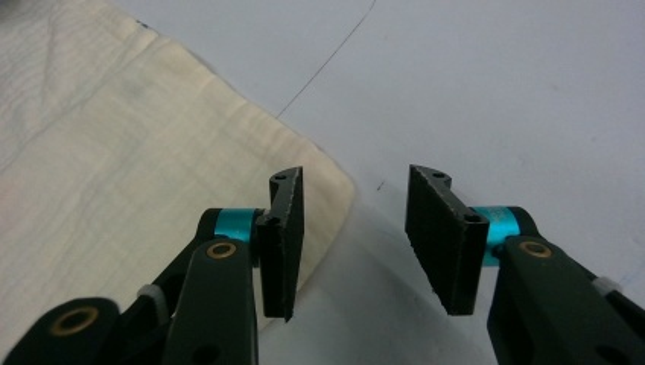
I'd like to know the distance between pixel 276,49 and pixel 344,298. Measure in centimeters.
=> about 11.8 centimeters
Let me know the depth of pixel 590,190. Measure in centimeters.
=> about 10.5 centimeters
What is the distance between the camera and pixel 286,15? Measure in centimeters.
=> about 16.7 centimeters
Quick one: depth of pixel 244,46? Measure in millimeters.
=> about 164 millimeters
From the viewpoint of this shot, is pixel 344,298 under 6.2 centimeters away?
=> nope
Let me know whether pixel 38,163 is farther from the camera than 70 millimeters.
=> yep
